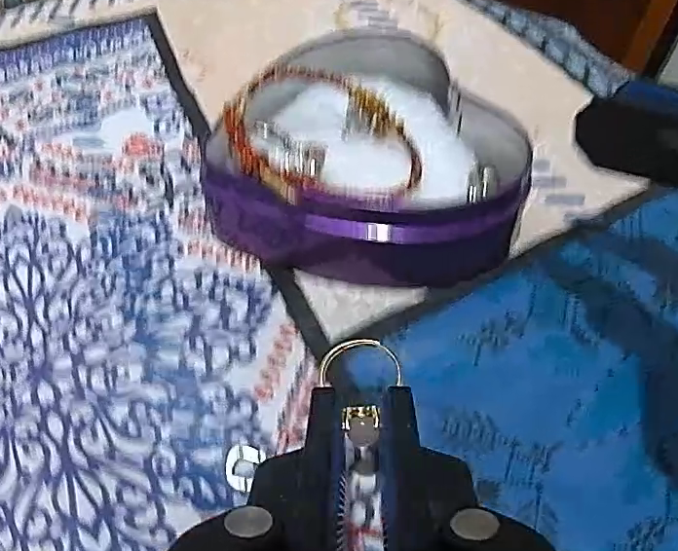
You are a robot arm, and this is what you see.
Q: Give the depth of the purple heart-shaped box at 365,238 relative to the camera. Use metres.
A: approx. 0.168m
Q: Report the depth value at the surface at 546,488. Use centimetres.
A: approx. 14.8cm
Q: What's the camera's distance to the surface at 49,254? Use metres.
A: approx. 0.183m
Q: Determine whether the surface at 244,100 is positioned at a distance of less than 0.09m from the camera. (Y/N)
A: N
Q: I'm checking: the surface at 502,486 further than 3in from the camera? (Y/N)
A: Y
